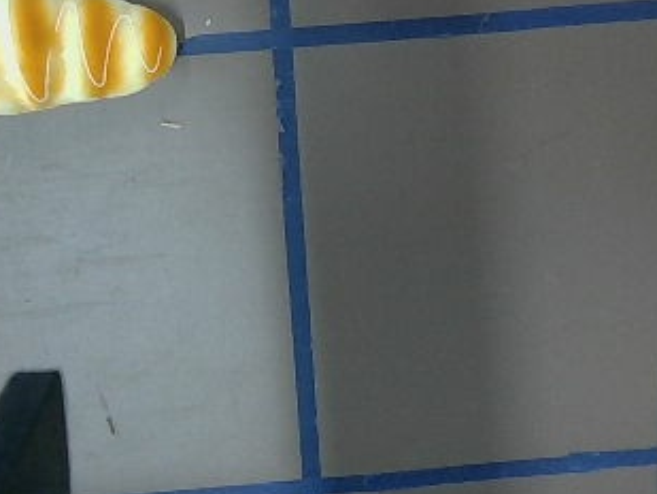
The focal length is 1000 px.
- From where this photo was taken, how far away is point (271, 348)? Use metres.
- The picture puts point (271, 348) at a depth of 0.526 m.
- Guess how far point (475, 267) is from the lens. Use metres.
- The camera sees point (475, 267) at a depth of 0.522 m.
- Judging from the image, how far is point (322, 356) from point (264, 235)? Use metres.
- The direct distance between point (322, 356) and point (264, 235) works out to 0.073 m.
